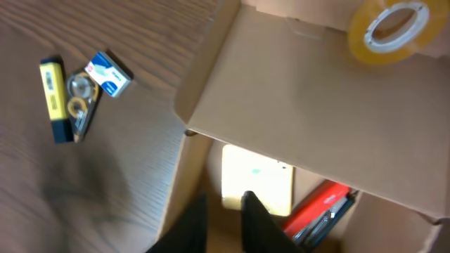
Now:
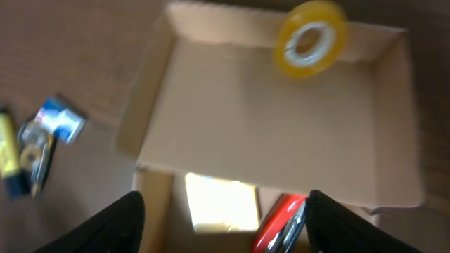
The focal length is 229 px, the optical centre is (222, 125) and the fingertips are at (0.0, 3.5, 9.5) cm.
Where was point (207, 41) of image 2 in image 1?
[273, 13]
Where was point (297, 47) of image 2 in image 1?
[378, 31]
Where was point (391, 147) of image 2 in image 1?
out of view
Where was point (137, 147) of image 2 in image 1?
[189, 110]
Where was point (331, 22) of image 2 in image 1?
[430, 3]
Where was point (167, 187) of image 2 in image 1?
[204, 153]
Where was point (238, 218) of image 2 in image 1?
[269, 198]
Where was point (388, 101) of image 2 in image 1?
out of view
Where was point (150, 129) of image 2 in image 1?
[204, 94]
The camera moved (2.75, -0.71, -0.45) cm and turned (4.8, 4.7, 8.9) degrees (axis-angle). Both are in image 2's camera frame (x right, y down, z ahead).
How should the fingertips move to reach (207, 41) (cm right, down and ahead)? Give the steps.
In image 1: (273, 13)
Lens distortion: small
Corrected for the turn = (273, 13) rotated by (-4.8, -4.7, -8.9) degrees = (237, 32)
Disparity in x = 237 - 207 = 30 px
Pixels from centre = 237 - 222 = 15 px
Depth = (focal length * move right - pixels from centre * move ahead) / disparity = (229 * 2.75 - 15 * (-0.45)) / 30 = (629.75 - (-6.75)) / 30 = 636.5 / 30 = 21.2 cm
Right of the camera: about -1.5 cm
Down from the camera: about -7.9 cm
Offset = (right, down, depth) - fingertips = (-1.5, -7.9, 21.2) - (0.0, 3.5, 9.5) = (-1.5, -11.4, 11.7) cm
Is that point where the fingertips would close? no
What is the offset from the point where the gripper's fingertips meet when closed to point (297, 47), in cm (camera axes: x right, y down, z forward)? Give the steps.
In image 1: (378, 31)
Lens distortion: small
Corrected for the turn = (378, 31) rotated by (-4.8, -4.7, -8.9) degrees = (334, 37)
Disparity in x = 334 - 297 = 37 px
Pixels from centre = 334 - 222 = 112 px
Depth = (focal length * move right - pixels from centre * move ahead) / disparity = (229 * 2.75 - 112 * (-0.45)) / 37 = (629.75 - (-50.4)) / 37 = 680.15 / 37 = 18.4 cm
Right of the camera = (x - centre x) * depth / focal length = (297 - 222) * 18.4 / 229 = 6.0 cm
Down from the camera = (y - centre y) * depth / focal length = (47 - 125) * 18.4 / 229 = -6.3 cm
Offset = (right, down, depth) - fingertips = (6.0, -6.3, 18.4) - (0.0, 3.5, 9.5) = (6.0, -9.8, 8.9) cm
Is that point where the fingertips would close? no
